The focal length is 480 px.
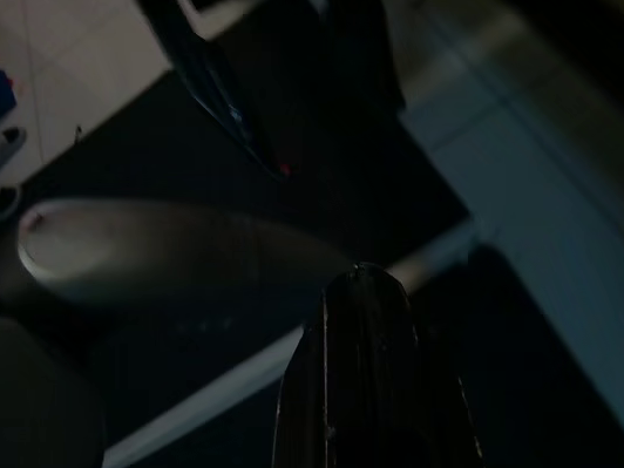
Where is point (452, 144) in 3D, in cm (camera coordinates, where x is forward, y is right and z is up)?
(91.7, 27.5, 17.6)

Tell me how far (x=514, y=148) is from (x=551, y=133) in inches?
2.77

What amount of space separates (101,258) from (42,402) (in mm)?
89

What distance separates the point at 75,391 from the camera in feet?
0.90

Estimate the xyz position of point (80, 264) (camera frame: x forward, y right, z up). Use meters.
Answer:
(0.287, -0.140, -0.018)

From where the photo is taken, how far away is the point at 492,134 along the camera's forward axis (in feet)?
2.94

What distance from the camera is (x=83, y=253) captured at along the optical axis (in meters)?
0.29

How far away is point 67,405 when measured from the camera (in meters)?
0.28

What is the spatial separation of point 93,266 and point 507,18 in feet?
3.17

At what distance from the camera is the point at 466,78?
0.94 m

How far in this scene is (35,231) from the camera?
0.29m

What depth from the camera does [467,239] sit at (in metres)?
0.85

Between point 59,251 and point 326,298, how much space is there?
24.6 centimetres

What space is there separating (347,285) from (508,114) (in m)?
0.91

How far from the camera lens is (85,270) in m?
0.29

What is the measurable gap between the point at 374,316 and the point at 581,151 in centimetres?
90.6

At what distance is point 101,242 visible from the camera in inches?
11.72

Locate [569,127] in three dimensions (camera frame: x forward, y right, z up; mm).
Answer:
(858, 477, 198)
